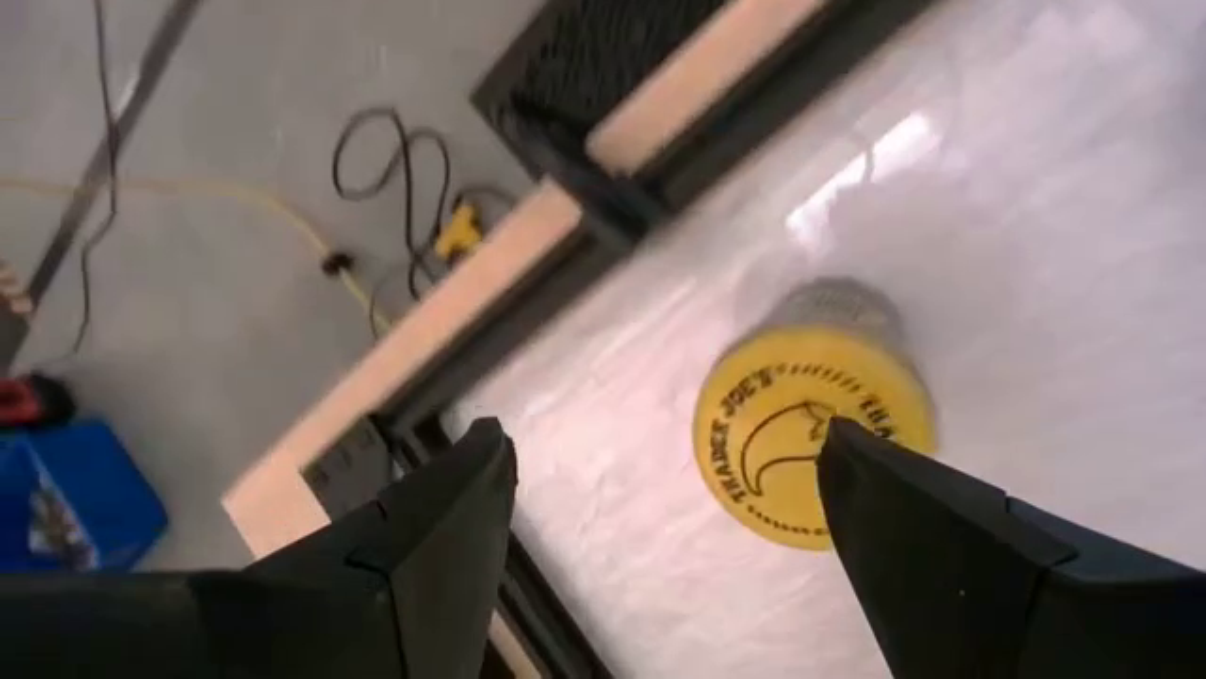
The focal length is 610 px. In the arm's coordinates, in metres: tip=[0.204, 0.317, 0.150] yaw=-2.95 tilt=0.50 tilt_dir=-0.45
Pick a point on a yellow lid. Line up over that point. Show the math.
Yellow lid: at (801, 376)
Going straight down, the gripper lands at: (699, 429)
Offset right in the image ≈ 0.022 m
Offset up in the image ≈ 0.012 m
Image right, in the arm's axes = (cos(yaw), sin(yaw)) = (cos(-2.95), sin(-2.95)) = (-0.982, -0.190)
Image up, in the arm's axes = (-sin(yaw), cos(yaw)) = (0.190, -0.982)
Move = offset right · image right + offset up · image up = 0.022 · (-0.982, -0.190) + 0.012 · (0.190, -0.982) = (-0.019, -0.016) m
New position = tip + move = (0.204, 0.317) + (-0.019, -0.016) = (0.185, 0.301) m
Distance to move = √((-0.019)² + (-0.016)²) = 0.025 m
Lined up before moving (within 0.02 m)? 0.025 ≥ 0.02, so no
